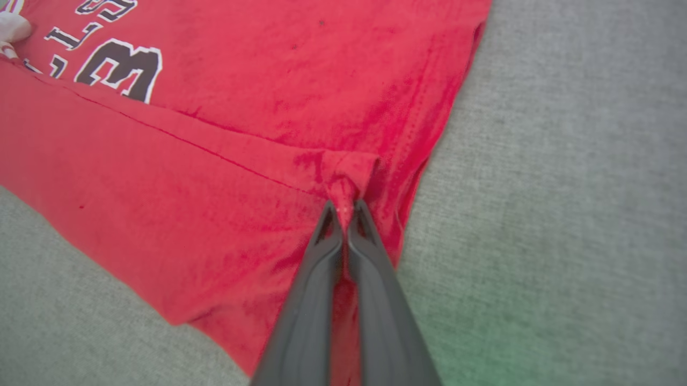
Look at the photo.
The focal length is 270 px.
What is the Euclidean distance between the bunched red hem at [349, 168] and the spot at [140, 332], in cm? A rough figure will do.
11 centimetres
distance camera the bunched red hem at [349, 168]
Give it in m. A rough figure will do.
0.10 metres
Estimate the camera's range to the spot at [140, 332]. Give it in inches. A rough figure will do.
4 inches
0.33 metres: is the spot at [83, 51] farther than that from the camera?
No
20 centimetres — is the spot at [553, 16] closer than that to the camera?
Yes
